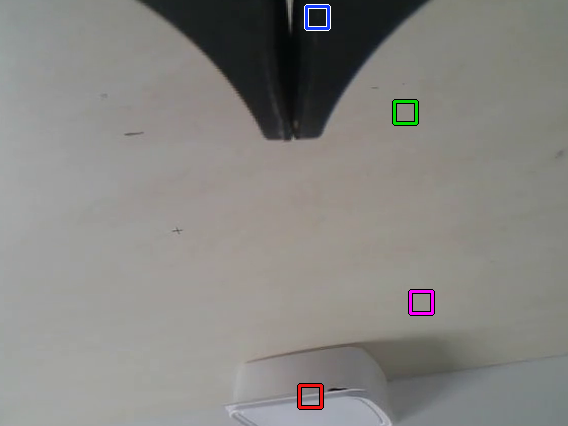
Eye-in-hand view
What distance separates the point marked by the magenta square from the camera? 0.506 m
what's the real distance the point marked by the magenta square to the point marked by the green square 0.248 m
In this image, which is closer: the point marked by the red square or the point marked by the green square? the point marked by the green square
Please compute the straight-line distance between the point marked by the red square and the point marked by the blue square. 0.542 m
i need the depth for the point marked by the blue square 0.070 m
